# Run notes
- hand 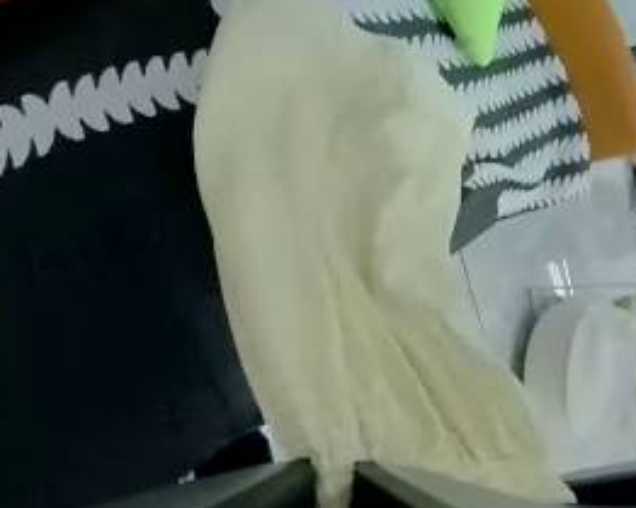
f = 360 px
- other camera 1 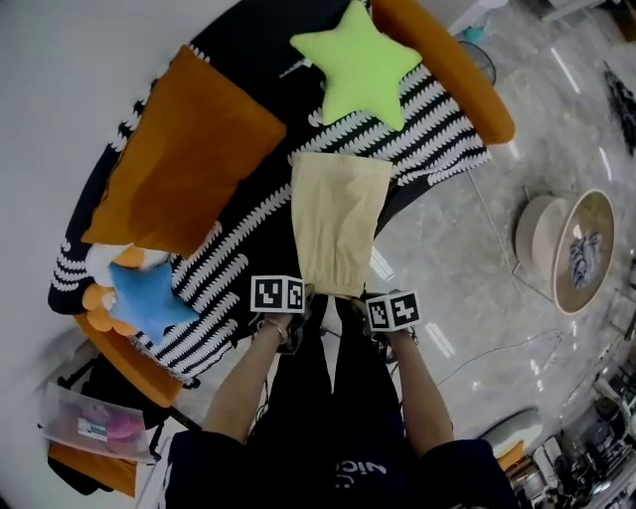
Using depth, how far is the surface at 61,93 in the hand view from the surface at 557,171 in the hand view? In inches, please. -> 25.7 in
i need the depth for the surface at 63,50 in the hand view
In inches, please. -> 8.7 in
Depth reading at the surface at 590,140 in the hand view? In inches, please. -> 20.0 in
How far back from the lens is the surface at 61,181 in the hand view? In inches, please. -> 8.6 in
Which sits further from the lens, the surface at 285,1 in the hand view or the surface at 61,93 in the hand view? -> the surface at 285,1 in the hand view
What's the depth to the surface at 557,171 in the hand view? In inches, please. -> 21.1 in
